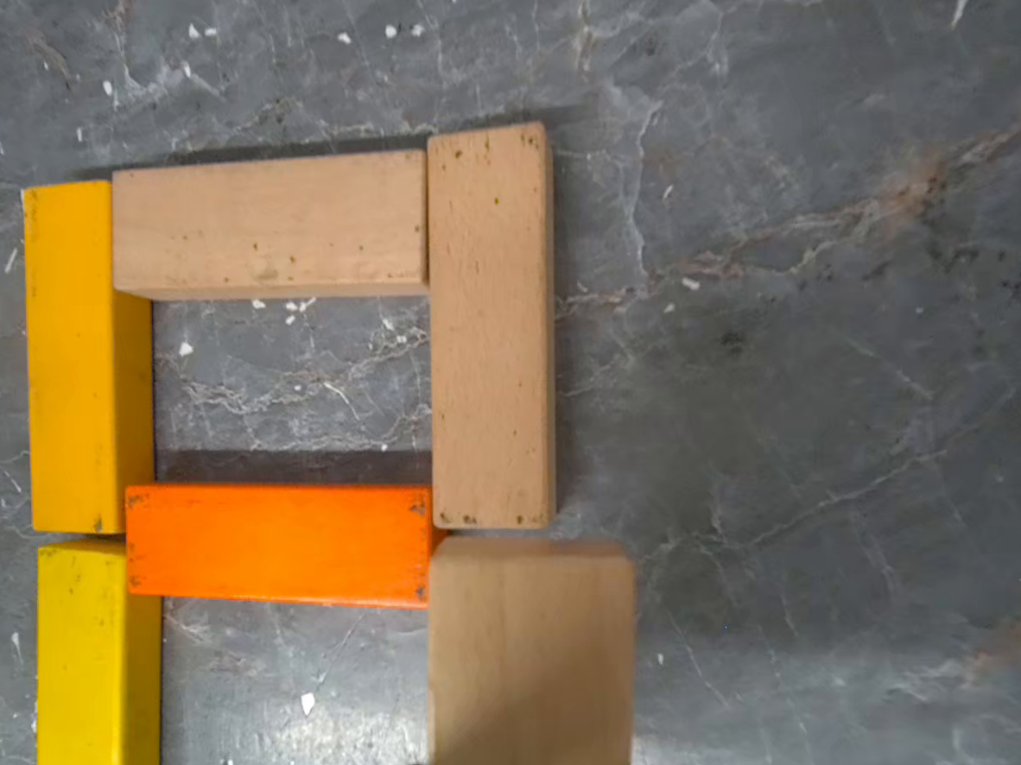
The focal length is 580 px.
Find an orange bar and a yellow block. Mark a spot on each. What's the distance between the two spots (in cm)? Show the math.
Orange bar: pixel (289, 544), depth ≈ 15.3 cm
Yellow block: pixel (99, 627), depth ≈ 16.4 cm
Difference across the image ≈ 6.3 cm
Depth difference = 16.4 - 15.3 = 1.1 cm
Total distance = sqrt(difference across the image^2 + depth difference^2) = sqrt(6.3^2 + 1.1^2) = 6.4 cm
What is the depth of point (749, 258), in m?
0.142
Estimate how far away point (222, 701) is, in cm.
17.5
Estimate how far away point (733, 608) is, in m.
0.146
